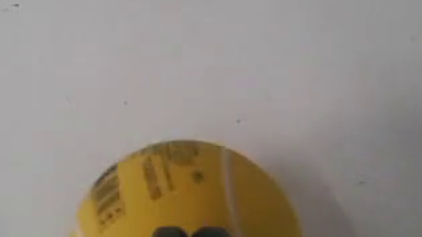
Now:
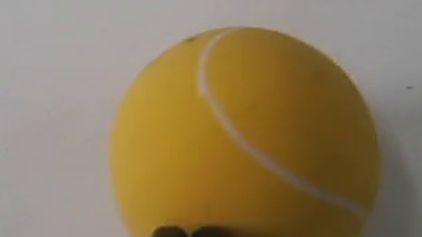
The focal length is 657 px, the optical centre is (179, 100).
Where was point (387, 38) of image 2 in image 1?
[213, 81]
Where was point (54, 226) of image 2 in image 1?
out of view
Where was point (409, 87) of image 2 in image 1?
[237, 123]
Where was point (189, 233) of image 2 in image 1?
on the gripper
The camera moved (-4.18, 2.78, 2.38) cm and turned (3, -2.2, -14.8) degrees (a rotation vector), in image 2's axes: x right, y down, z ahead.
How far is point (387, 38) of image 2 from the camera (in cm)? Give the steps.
Same point in image 1: (213, 81)
Lens distortion: small
Corrected for the turn = (213, 81) rotated by (-3, 2.2, 14.8) degrees = (237, 128)
Shift in x = 237 - 387 = -150 px
Pixels from centre = 237 - 179 = 58 px
Depth = (focal length * move right - pixels from centre * move ahead) / shift = (657 * (-4.18) - 58 * 2.38) / (-150) = (-2746.26 - 138.04) / (-150) = -2884.3 / (-150) = 19.2 cm
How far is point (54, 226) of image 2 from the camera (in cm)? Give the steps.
Same point in image 1: out of view, so can't triangulate
Depth ≈ 16.7 cm
